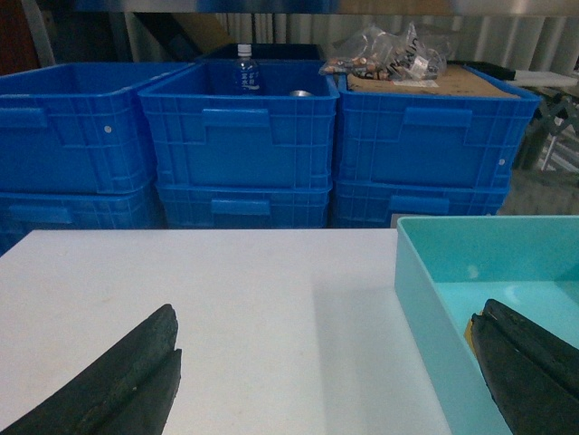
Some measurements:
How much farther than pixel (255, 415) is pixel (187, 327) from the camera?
94 millimetres
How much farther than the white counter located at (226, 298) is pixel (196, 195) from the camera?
173 millimetres
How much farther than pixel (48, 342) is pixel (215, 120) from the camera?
152 millimetres
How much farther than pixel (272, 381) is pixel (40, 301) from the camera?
104 millimetres
